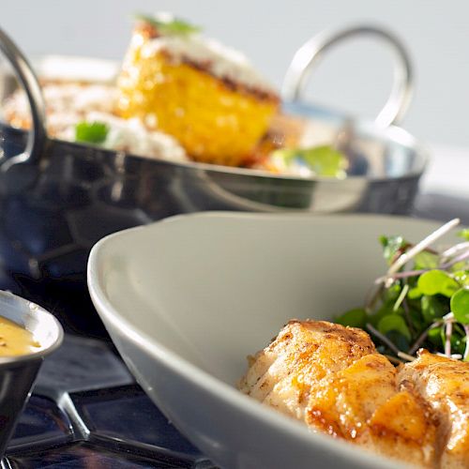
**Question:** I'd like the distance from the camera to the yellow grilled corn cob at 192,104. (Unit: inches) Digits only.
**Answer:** 20.9

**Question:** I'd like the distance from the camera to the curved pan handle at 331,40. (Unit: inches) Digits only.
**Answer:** 24.6

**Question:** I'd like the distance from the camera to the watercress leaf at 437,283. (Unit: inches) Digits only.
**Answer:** 16.7

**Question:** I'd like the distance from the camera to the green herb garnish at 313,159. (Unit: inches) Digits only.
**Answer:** 21.2

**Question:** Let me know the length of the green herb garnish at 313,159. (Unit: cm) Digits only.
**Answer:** 2.9

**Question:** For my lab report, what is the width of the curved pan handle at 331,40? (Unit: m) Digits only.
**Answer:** 0.056

